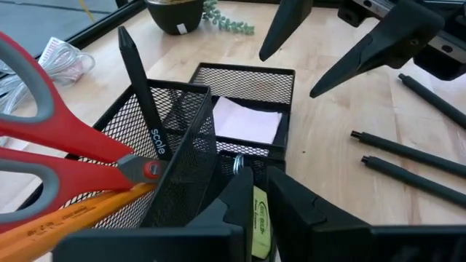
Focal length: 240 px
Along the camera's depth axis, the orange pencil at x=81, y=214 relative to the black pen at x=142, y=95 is closer.
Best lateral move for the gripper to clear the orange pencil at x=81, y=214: right.
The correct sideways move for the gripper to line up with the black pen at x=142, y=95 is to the left.
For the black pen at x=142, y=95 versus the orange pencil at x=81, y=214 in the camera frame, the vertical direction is up.
